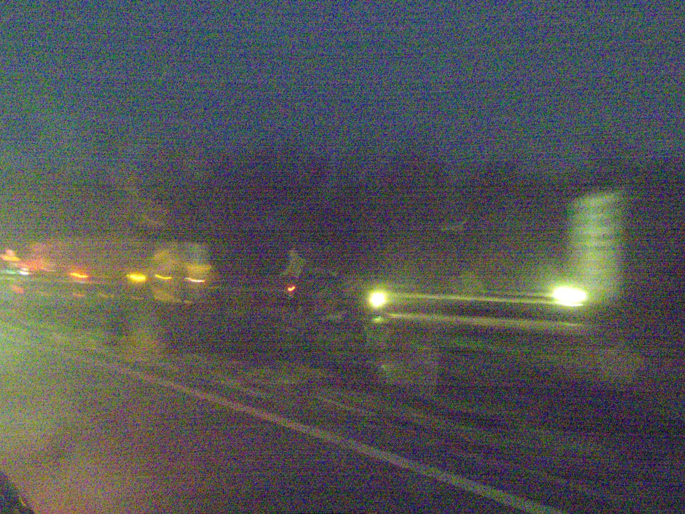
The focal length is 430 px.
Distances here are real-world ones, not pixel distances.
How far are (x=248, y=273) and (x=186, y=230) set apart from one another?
945 inches

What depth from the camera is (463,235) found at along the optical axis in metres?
49.3

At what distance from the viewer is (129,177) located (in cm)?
6426

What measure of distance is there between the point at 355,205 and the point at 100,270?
39.6 metres

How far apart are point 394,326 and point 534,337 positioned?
14.4ft

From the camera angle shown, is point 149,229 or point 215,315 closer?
point 215,315

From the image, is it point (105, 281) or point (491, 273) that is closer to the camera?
point (105, 281)

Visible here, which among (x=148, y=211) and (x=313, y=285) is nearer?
(x=313, y=285)

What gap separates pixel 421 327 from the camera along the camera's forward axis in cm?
1457

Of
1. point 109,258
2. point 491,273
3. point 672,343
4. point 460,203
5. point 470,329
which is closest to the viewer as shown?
point 672,343

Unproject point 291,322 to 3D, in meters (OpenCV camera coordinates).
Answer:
(-1.79, 2.23, 14.94)

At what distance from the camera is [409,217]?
191 feet

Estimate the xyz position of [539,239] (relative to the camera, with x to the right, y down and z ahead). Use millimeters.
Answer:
(23670, -2015, 52569)

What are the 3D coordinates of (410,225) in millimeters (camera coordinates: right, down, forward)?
(10132, -4467, 64101)

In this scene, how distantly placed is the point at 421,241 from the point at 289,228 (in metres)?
19.2

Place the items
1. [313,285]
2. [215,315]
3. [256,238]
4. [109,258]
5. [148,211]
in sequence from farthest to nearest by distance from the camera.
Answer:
[148,211] > [256,238] > [109,258] > [313,285] > [215,315]

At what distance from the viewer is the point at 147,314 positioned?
47.3 feet

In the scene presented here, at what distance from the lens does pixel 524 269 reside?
47.7 metres

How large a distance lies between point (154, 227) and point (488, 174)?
53.3 meters

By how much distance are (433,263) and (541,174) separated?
95.0ft

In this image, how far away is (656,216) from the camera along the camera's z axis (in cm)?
695

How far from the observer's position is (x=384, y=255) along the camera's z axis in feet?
154

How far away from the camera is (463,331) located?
14.4 metres
